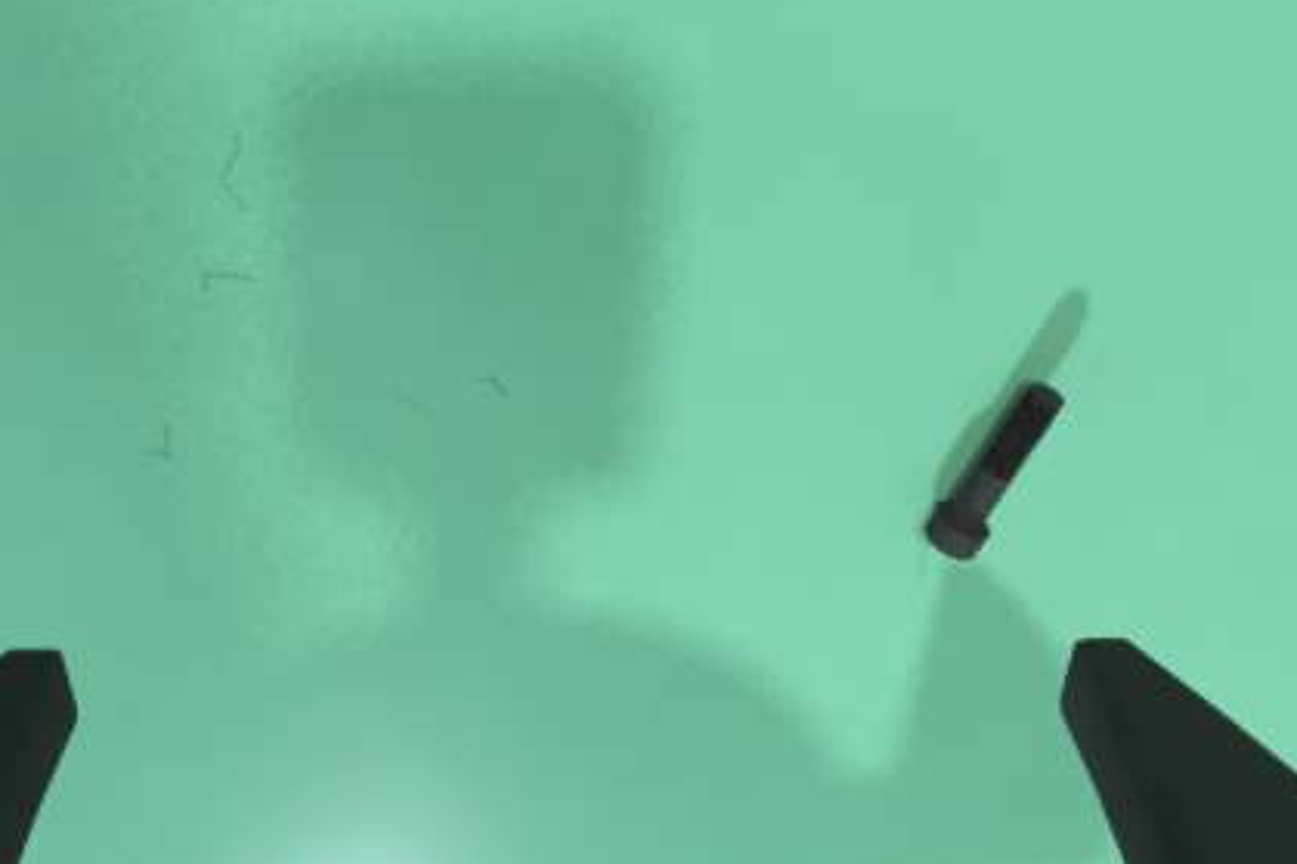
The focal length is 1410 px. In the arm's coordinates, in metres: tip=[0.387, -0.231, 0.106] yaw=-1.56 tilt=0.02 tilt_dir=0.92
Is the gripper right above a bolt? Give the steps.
Bolt: at (992, 475)
Spot straight below the gripper: (573, 458)
Offset right in the image ≈ 0.043 m
Offset up in the image ≈ 0.002 m
Image right, in the arm's axes = (cos(yaw), sin(yaw)) = (cos(-1.56), sin(-1.56)) = (0.011, -1.000)
Image up, in the arm's axes = (-sin(yaw), cos(yaw)) = (1.000, 0.011)
Move = offset right × image right + offset up × image up = 0.043 × (0.011, -1.000) + 0.002 × (1.000, 0.011) = (0.002, -0.043) m
Goal = tip + move = (0.387, -0.231) + (0.002, -0.043) = (0.389, -0.274) m
Distance to move = √(0.002² + (-0.043)²) = 0.043 m
Lined up (within 0.02 m)? 0.043 ≥ 0.02, so no
